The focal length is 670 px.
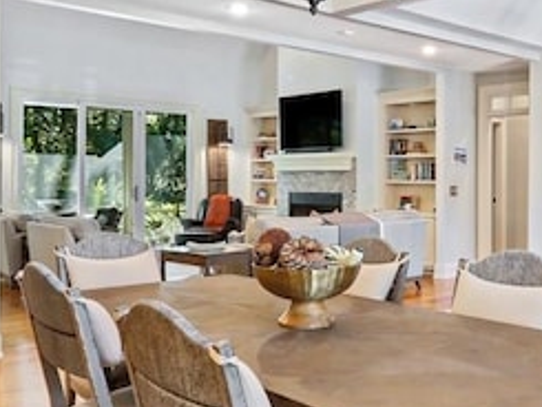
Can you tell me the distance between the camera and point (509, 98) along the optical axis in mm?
8126

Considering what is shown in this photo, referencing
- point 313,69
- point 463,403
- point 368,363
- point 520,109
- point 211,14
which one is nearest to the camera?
point 463,403

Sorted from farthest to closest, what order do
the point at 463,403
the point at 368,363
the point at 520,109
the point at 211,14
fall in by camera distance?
the point at 520,109
the point at 211,14
the point at 368,363
the point at 463,403

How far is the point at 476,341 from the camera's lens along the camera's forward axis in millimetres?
1821

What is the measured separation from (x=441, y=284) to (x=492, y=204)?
58.9 inches

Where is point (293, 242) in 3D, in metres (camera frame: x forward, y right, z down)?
(2.03, 0.08, 0.12)

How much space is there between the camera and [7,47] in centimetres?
889

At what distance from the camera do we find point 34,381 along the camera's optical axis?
4.23 metres

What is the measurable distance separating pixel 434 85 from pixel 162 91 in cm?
419

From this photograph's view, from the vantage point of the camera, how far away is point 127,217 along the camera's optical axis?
1002 centimetres

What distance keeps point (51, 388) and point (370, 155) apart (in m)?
7.18

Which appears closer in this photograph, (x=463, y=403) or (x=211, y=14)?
(x=463, y=403)

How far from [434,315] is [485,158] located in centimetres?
651

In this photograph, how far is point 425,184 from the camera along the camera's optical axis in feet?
27.8

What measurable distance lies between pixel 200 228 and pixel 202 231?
10.2 inches

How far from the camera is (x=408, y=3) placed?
15.8 ft

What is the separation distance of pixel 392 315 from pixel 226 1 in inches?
131

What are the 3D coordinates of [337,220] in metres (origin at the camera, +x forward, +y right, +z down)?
(6.60, 0.69, 0.17)

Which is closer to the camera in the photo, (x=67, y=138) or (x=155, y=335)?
(x=155, y=335)

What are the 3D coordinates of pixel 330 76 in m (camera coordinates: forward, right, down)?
(9.31, 0.88, -1.78)

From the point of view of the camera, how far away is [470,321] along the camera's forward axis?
2.05 metres

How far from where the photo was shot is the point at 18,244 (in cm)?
779

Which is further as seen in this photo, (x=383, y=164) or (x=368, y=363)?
(x=383, y=164)
